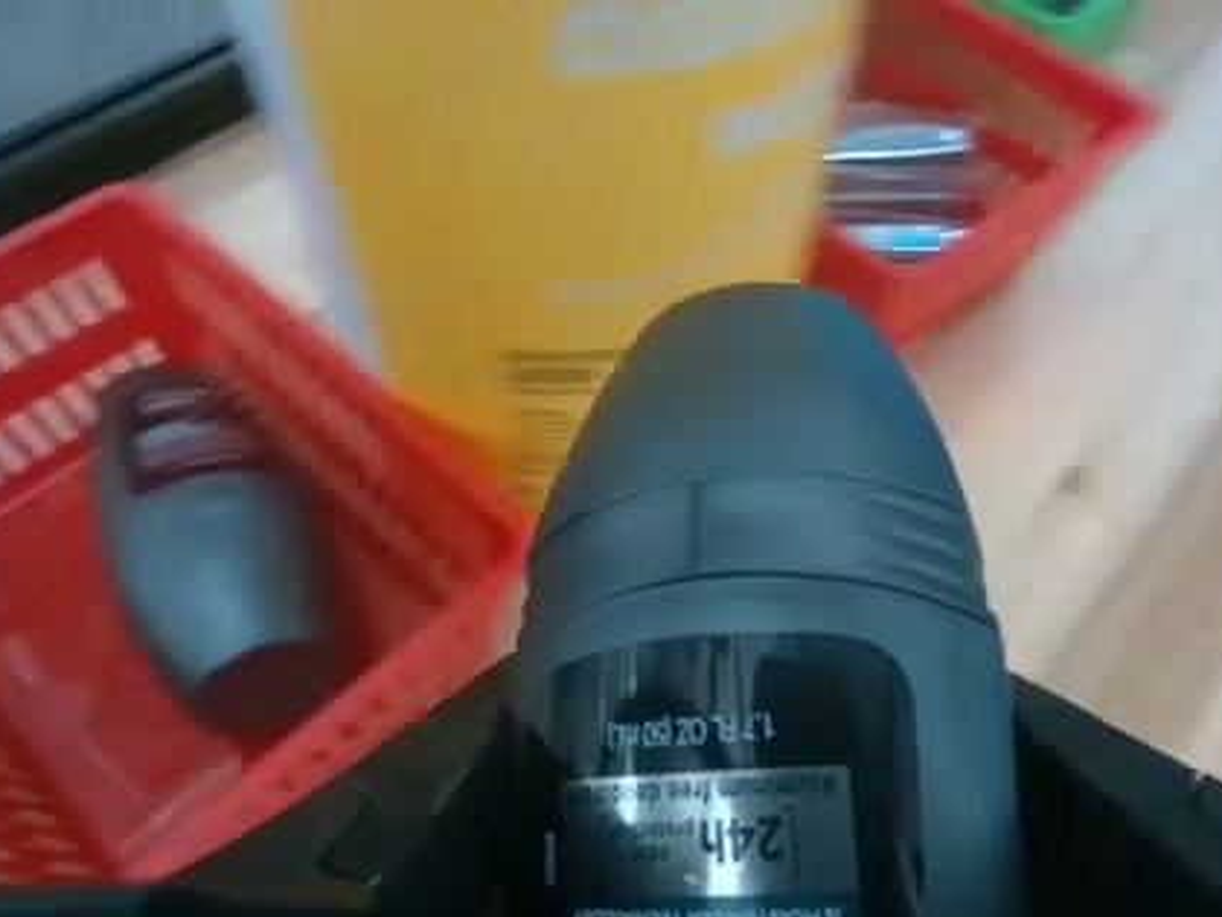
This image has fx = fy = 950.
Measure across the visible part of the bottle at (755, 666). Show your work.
Actual span ≈ 4.2 cm
Edges: (519, 666), (1002, 666)
Apparent span = 1002 - 519 = 483 px
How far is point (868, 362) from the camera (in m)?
0.095
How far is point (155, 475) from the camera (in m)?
0.205
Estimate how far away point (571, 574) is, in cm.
8.5
